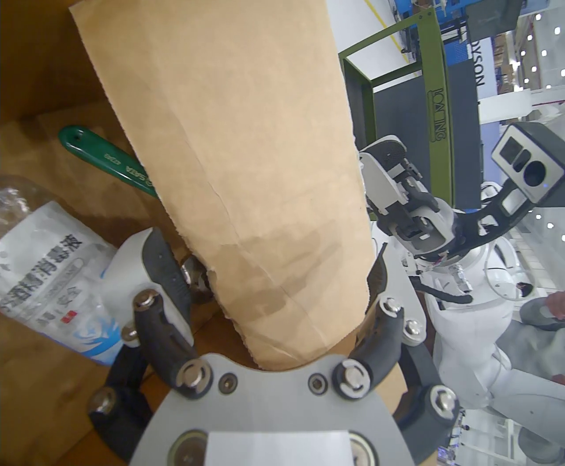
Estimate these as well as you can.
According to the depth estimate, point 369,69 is 227.5 centimetres from the camera.
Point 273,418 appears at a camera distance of 5.3 centimetres.
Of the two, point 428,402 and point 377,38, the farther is point 377,38.
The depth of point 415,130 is 112.4 centimetres.
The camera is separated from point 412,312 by 8.2 centimetres.
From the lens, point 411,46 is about 353.3 centimetres away.
